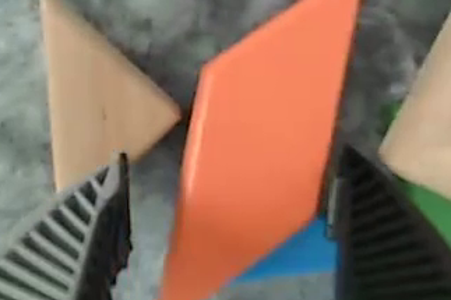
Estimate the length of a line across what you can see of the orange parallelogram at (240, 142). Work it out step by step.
Actual size ~ 2.6 cm
Edge pixels: (189, 132), (327, 160)
Size in pixels = sqrt((327 - 189)**2 + (160 - 132)**2) = 141 px
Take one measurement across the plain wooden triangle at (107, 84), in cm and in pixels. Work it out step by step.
Actual size ~ 2.0 cm
Edge pixels: (47, 90), (153, 81)
Size in pixels = sqrt((153 - 47)**2 + (90 - 81)**2) = 106 px
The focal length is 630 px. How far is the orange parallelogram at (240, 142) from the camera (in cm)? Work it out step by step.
Distance = focal length * actual size / size in pixels = 630 * 2.6 / 141 = 11.6 cm
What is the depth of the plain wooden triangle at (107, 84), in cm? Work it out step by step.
Distance = focal length * actual size / size in pixels = 630 * 2.0 / 106 = 11.9 cm
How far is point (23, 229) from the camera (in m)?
0.100
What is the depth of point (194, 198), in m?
0.116
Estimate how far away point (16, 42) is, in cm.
12.6
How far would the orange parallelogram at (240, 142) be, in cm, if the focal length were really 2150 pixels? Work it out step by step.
Distance = focal length * actual size / size in pixels = 2150 * 2.6 / 141 = 39.6 cm
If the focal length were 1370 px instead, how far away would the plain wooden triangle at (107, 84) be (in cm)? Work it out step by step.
Distance = focal length * actual size / size in pixels = 1370 * 2.0 / 106 = 25.8 cm
